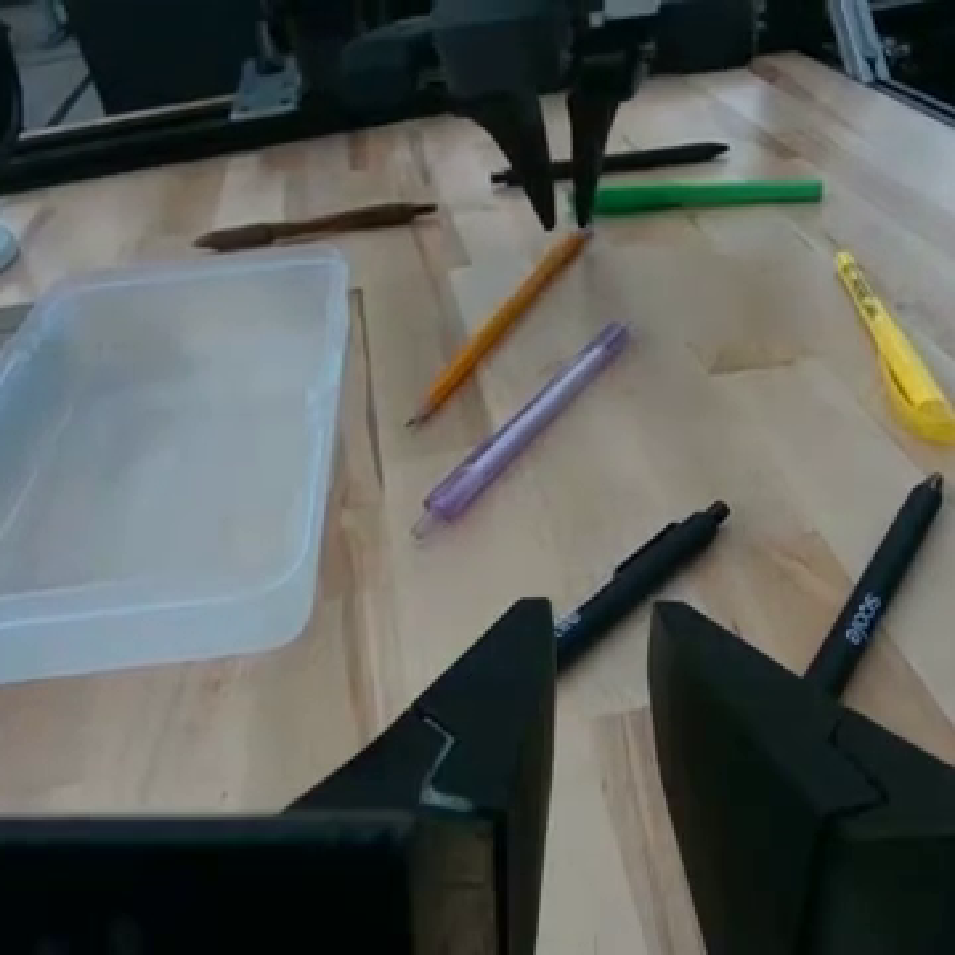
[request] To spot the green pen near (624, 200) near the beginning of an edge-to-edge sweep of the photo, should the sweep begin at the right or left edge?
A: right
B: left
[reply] A: right
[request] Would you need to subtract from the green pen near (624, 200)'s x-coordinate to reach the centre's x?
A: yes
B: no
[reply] A: yes
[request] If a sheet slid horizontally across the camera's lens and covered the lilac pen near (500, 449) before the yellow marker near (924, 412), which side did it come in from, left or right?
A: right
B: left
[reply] B: left
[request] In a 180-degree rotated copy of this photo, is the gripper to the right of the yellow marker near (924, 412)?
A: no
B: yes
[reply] B: yes
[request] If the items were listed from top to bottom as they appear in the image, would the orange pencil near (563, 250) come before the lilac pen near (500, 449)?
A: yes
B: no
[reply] A: yes
